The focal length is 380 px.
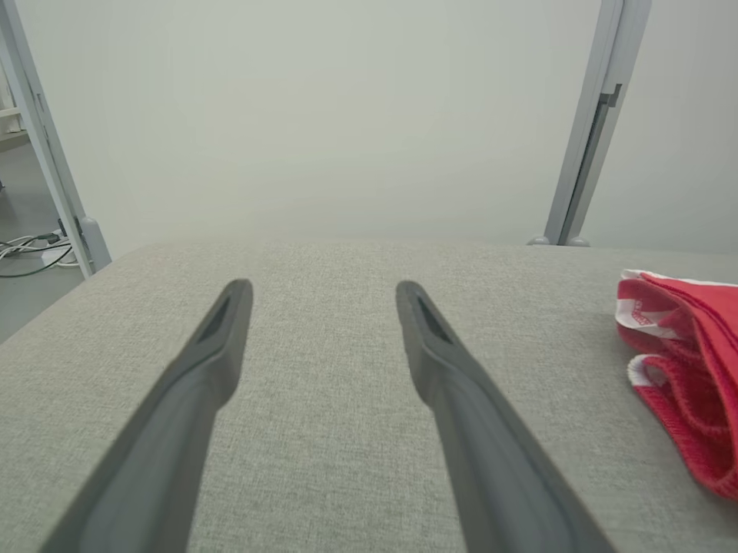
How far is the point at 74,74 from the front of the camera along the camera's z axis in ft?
2.125

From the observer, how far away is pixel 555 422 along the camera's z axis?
224mm

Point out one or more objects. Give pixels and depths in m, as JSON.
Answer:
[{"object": "frame leg", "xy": [44, 137], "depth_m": 0.765}]

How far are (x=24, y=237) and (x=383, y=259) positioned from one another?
1529mm

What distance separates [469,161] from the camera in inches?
26.37

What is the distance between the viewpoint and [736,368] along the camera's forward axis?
18.8 centimetres

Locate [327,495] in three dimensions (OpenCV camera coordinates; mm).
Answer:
(-20, 109, 188)

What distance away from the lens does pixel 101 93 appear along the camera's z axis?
663 millimetres

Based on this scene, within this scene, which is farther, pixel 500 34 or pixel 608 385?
pixel 500 34

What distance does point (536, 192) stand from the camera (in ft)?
2.257

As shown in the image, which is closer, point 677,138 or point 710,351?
point 710,351

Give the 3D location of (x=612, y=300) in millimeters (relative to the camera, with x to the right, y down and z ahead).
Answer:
(203, 20, 330)

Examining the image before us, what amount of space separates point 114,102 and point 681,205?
3.472ft

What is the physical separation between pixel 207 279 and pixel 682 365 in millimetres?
371

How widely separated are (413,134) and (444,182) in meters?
0.106

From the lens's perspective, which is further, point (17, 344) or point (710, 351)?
point (17, 344)

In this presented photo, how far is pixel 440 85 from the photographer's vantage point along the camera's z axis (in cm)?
61.0

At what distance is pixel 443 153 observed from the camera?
66.6cm
